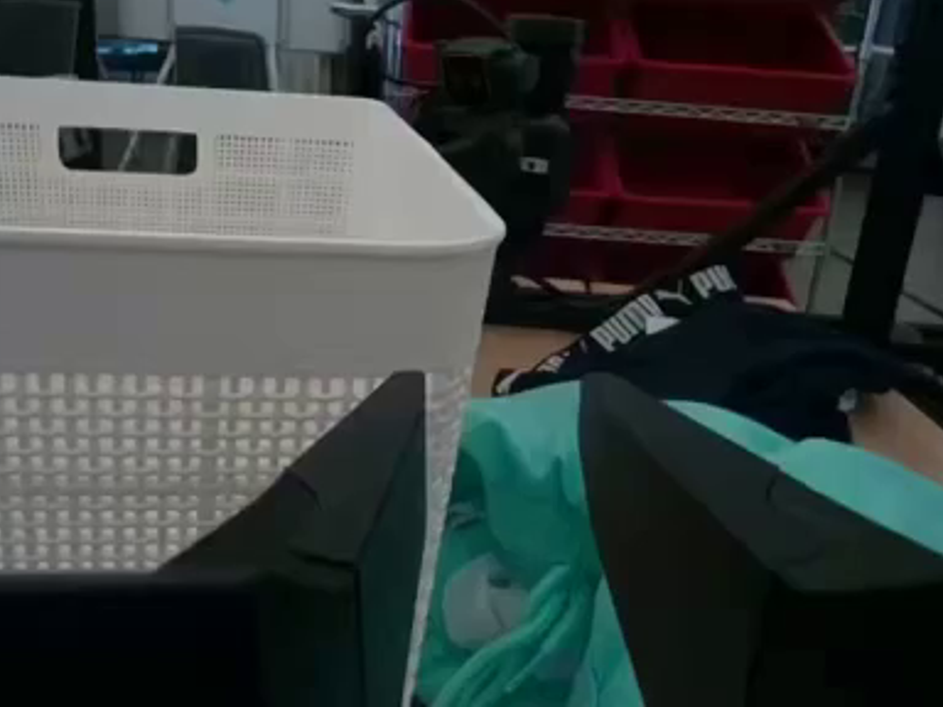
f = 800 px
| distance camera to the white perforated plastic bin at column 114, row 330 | 14.4 centimeters |
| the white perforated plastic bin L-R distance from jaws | Left: 6.9 centimeters |
